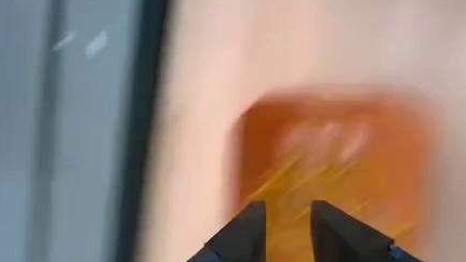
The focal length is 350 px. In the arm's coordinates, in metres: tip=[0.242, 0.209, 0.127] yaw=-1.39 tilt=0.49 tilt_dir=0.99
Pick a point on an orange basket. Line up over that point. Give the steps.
Orange basket: pixel (345, 167)
Going straight down, the gripper lands at: (346, 185)
Offset right in the picture ≈ -0.001 m
Offset up in the picture ≈ 0.011 m
Picture right, in the arm's axes = (cos(yaw), sin(yaw)) = (cos(-1.39), sin(-1.39)) = (0.180, -0.984)
Picture up, in the arm's axes = (-sin(yaw), cos(yaw)) = (0.984, 0.180)
Move = offset right × picture right + offset up × picture up = -0.001 × (0.180, -0.984) + 0.011 × (0.984, 0.180) = (0.011, 0.003) m
Target = tip + move = (0.242, 0.209) + (0.011, 0.003) = (0.253, 0.212) m
Distance to move = √(0.011² + 0.003²) = 0.011 m
Already lined up (within 0.02 m)? 0.011 < 0.02, so yes
